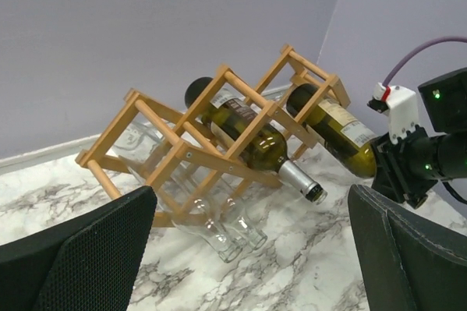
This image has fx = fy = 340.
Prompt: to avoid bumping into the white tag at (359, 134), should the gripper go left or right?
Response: Left

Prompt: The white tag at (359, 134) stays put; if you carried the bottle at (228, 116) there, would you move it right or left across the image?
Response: Right

